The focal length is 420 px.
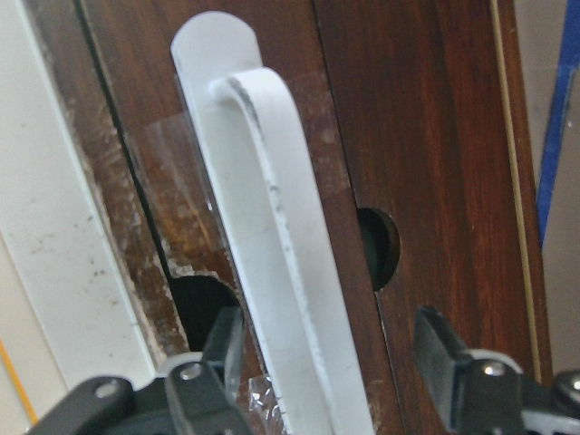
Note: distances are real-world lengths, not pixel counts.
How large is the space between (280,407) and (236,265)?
2.37 inches

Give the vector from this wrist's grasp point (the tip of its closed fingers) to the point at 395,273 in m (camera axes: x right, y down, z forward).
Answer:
(0.033, -0.013, 0.032)

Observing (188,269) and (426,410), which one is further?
(426,410)

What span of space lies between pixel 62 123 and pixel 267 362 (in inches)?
4.20

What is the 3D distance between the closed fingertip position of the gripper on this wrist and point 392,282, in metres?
0.045

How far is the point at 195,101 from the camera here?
0.452 feet

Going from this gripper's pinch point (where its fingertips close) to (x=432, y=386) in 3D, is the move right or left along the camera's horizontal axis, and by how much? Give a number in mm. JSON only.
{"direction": "right", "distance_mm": 31}

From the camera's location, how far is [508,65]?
206mm

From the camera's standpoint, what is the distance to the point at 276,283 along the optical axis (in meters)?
0.153

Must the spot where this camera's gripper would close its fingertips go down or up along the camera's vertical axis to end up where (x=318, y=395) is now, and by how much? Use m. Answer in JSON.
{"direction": "down", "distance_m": 0.031}

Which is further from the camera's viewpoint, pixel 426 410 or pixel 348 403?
pixel 426 410

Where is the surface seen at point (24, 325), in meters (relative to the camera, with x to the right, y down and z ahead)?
(-0.085, 0.034, 0.131)

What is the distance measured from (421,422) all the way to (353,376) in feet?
0.308

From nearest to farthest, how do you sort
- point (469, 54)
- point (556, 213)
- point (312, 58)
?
point (312, 58)
point (469, 54)
point (556, 213)

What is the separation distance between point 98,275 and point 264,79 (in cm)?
8.2

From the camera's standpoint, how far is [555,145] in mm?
208

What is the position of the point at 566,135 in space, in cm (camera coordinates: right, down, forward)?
(12.9, -3.9, 20.2)

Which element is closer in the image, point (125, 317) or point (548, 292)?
point (125, 317)

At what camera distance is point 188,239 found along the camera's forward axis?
5.71 inches

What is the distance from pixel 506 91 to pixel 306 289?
152mm

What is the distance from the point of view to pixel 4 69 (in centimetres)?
12.1

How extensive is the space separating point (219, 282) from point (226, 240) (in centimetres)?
1.6

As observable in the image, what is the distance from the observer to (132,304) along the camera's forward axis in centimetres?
14.2

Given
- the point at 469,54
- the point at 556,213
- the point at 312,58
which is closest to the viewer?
the point at 312,58

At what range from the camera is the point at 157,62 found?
0.442 feet

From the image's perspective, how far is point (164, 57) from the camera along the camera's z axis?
0.136 meters

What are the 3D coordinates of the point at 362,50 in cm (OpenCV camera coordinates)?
(2.7, -6.7, 17.1)
